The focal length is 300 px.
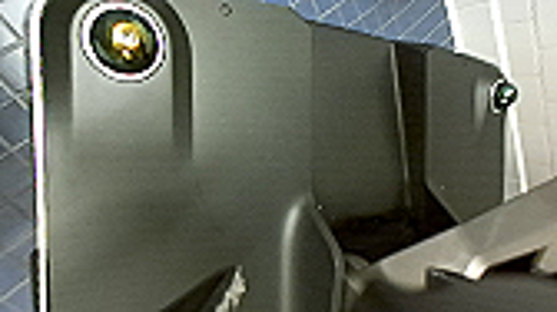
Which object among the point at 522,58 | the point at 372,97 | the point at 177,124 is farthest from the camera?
the point at 522,58

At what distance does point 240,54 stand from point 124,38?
0.093m

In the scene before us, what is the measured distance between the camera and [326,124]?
14.02 inches

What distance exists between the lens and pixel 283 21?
27.7 centimetres

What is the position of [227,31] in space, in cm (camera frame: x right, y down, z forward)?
(-4.0, -11.2, 25.0)

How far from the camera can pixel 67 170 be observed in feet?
0.663

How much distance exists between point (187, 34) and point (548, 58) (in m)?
0.942

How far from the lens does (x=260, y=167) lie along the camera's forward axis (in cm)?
27.7

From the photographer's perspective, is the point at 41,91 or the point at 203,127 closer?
the point at 41,91

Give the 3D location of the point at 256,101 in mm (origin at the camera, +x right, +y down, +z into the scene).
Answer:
(-16, -57, 270)

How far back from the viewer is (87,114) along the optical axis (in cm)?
20.6

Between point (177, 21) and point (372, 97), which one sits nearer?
point (177, 21)

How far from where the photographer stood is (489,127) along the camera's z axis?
1.590 ft

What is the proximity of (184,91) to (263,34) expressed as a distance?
0.297 feet

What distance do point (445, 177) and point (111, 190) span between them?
42.4 cm

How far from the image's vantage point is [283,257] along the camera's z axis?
0.290m

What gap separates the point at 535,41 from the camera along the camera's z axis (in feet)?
2.459

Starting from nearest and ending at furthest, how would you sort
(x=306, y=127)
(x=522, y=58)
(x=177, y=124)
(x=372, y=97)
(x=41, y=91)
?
(x=41, y=91)
(x=177, y=124)
(x=306, y=127)
(x=372, y=97)
(x=522, y=58)

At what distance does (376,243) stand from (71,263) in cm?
29.5

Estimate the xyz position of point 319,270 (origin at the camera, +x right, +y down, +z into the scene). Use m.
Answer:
(0.043, 0.099, 0.277)

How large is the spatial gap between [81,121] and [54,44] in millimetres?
51

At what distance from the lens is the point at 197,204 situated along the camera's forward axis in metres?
0.248

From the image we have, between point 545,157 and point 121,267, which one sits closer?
point 121,267
